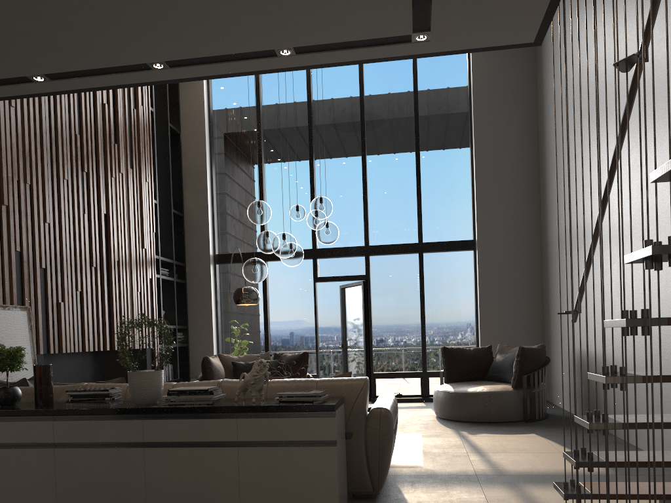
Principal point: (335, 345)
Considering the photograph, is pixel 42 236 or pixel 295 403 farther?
pixel 42 236

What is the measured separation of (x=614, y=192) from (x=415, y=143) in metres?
4.23

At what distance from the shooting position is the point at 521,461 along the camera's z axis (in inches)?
186

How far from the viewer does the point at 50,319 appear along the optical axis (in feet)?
18.6

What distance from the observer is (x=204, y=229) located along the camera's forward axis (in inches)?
371

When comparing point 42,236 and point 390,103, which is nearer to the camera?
point 42,236

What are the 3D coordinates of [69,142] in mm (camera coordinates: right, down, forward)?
(-2835, -2160, 6120)

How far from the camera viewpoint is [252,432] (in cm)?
329

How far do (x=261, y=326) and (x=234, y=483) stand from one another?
253 inches

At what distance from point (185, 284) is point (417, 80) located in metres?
4.99

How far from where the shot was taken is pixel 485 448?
207 inches

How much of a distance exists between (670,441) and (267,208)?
403 cm

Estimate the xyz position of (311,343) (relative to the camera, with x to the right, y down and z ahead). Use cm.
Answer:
(-40, -2, 949)

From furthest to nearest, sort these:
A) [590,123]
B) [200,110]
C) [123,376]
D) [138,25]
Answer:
1. [200,110]
2. [123,376]
3. [590,123]
4. [138,25]

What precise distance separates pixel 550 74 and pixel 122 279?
6320 mm

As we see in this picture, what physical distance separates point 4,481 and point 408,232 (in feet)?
23.2

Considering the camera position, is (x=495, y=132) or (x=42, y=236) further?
(x=495, y=132)

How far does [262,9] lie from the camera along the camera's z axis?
2727 millimetres

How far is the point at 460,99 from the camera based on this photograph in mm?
9071

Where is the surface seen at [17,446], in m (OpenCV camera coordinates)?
(-1.95, 0.62, 3.52)

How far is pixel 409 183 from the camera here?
9.21m

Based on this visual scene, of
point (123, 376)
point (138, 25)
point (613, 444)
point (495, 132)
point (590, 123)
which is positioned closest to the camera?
point (138, 25)

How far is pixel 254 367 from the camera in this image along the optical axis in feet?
11.3
